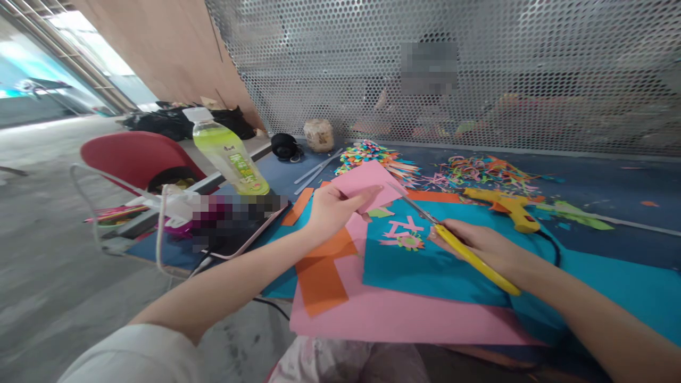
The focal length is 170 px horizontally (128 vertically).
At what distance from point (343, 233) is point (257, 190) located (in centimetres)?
21.7

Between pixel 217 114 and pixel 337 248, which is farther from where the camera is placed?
pixel 217 114

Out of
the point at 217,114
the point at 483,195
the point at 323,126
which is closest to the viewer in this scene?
the point at 483,195

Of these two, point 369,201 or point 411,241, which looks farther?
point 411,241

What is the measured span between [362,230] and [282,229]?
0.141 m

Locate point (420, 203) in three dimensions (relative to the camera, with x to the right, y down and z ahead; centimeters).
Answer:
(15.8, 2.8, 34.0)

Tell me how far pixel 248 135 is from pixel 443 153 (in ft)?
10.740

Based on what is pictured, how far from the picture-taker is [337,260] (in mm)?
246

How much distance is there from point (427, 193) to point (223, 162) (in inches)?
15.70

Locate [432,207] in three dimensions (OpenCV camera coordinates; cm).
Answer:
(17.4, 3.9, 32.6)

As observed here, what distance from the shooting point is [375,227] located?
0.953 feet

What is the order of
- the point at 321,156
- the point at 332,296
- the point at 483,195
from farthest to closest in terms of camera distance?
the point at 321,156 → the point at 483,195 → the point at 332,296

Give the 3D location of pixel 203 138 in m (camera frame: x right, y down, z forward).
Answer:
(-0.212, -0.108, 0.252)

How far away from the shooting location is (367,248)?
255 mm

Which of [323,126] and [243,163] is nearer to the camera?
[243,163]

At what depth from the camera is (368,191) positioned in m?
0.213

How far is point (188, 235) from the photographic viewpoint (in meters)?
0.276

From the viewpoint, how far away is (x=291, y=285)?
0.217 m

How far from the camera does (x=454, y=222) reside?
22.1 centimetres

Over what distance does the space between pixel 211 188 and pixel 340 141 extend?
45.0cm

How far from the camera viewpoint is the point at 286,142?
1.642ft

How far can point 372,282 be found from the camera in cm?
21.4

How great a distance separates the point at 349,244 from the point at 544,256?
0.287m
